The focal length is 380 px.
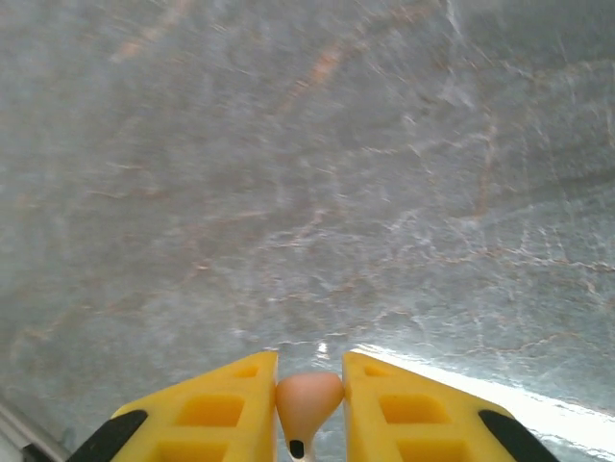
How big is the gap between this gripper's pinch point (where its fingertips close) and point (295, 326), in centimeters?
12.4

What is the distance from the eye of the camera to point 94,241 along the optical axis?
324 millimetres

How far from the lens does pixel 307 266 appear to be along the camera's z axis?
20.5 centimetres

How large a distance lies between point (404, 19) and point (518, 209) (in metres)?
0.094

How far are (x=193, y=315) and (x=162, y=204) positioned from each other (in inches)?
3.20

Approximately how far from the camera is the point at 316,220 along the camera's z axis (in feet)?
0.651

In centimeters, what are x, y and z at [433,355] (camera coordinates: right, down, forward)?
(5.6, 5.9, 17.2)

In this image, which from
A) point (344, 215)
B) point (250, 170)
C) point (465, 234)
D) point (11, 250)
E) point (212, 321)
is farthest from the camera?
point (11, 250)

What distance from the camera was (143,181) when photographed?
276 mm

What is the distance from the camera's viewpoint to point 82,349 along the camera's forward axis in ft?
1.186

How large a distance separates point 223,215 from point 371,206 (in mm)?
100

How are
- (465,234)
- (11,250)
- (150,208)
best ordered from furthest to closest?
(11,250), (150,208), (465,234)

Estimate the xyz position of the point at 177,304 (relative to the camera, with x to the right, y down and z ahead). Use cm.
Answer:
(-9.7, 5.5, 27.1)

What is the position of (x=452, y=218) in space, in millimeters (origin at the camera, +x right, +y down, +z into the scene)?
(60, -4, 161)

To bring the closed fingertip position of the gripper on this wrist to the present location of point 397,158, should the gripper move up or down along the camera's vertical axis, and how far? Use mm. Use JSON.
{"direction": "up", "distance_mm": 67}

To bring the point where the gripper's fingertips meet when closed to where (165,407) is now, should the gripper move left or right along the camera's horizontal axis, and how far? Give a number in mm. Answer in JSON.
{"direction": "left", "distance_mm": 25}

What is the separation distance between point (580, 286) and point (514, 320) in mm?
27

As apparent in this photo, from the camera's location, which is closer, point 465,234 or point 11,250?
point 465,234

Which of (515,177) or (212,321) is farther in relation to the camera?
(212,321)

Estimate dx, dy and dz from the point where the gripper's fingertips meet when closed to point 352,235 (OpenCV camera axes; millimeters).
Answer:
(20, -31, 95)

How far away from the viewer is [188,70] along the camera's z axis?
0.237 metres

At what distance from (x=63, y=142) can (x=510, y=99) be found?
1.162ft

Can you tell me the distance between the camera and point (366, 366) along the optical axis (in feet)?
0.265

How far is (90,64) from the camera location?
0.970ft

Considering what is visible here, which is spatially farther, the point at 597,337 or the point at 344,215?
the point at 344,215

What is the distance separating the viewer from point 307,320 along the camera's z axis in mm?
209

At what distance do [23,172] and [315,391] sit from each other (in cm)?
43.3
